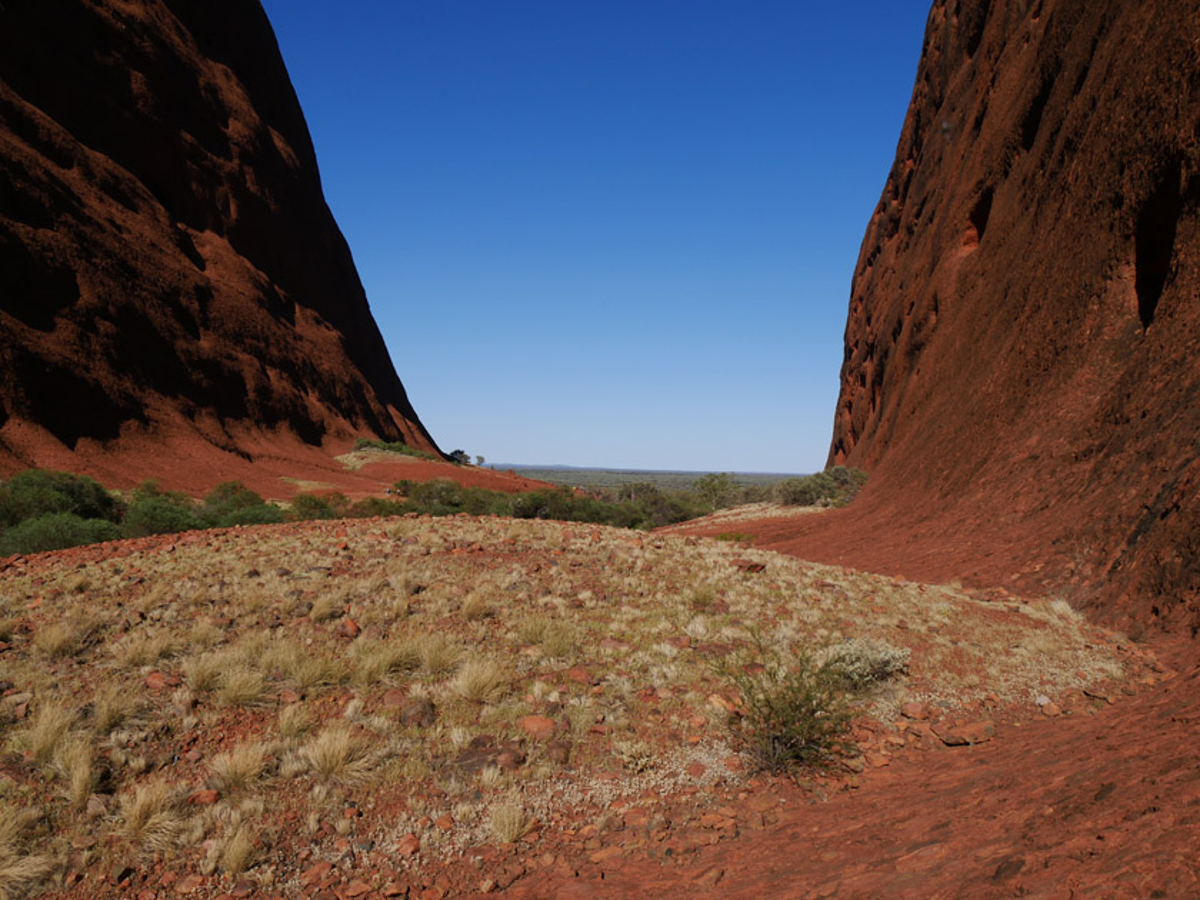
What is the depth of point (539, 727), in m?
5.30
